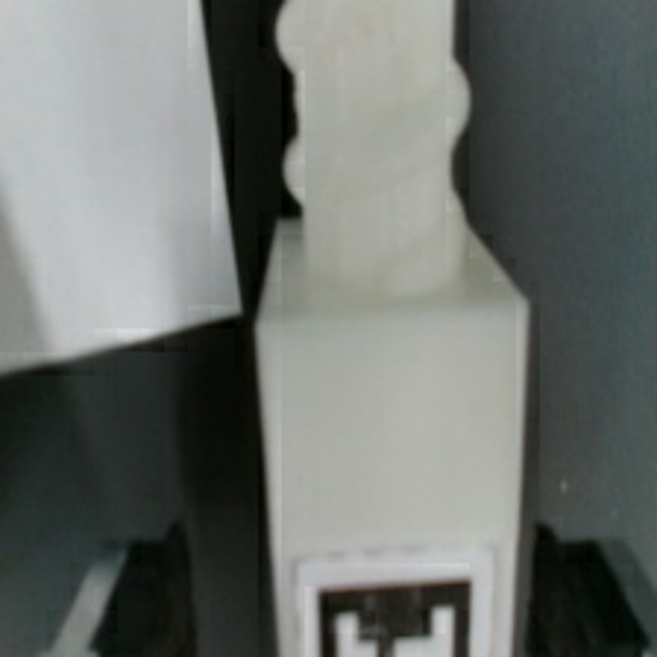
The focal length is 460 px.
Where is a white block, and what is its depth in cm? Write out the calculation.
Pixel: (391, 426)
Opposite edges: (265, 441), (520, 441)
Size in pixels = 520 - 265 = 255 px
Actual size ≈ 3.1 cm
Distance = focal length · actual size / size in pixels = 460 · 3.1 / 255 = 5.6 cm
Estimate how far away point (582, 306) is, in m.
0.086
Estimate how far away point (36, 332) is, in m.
0.084
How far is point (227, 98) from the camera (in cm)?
7.7
